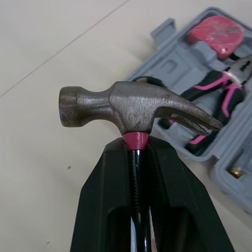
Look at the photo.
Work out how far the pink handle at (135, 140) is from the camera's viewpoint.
9.1 cm
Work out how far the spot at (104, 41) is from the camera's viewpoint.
27.6 cm
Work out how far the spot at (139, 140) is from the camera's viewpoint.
9.1 cm
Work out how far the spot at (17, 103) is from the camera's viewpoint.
23.3 cm
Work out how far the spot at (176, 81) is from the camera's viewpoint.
24.0 cm
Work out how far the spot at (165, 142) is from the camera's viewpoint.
8.9 cm
